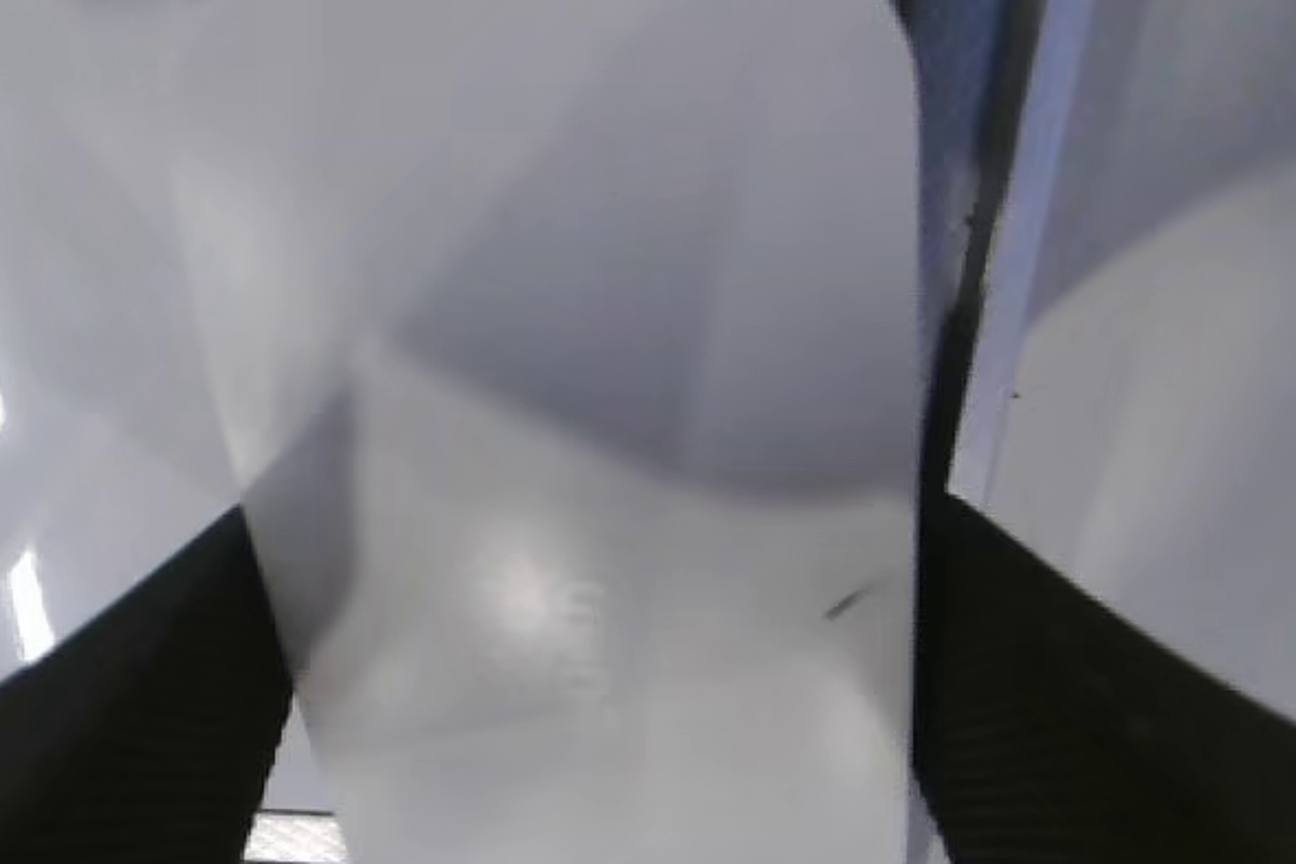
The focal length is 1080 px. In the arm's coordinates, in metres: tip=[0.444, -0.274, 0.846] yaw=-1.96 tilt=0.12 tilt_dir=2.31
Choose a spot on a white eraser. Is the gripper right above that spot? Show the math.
White eraser: at (592, 445)
Where the gripper would land: (586, 564)
Offset right in the image ≈ 0.000 m
Offset up in the image ≈ 0.023 m
Image right, in the arm's axes = (cos(yaw), sin(yaw)) = (cos(-1.96), sin(-1.96)) = (-0.379, -0.925)
Image up, in the arm's axes = (-sin(yaw), cos(yaw)) = (0.925, -0.379)
Move = offset right * image right + offset up * image up = 0.000 * (-0.379, -0.925) + 0.023 * (0.925, -0.379) = (0.021, -0.009) m
New position = tip + move = (0.444, -0.274) + (0.021, -0.009) = (0.465, -0.283) m
Length of the move = sqrt(0.021^2 + (-0.009)^2) = 0.023 m
Lined up (within 0.02 m)? 0.023 >= 0.02, so no
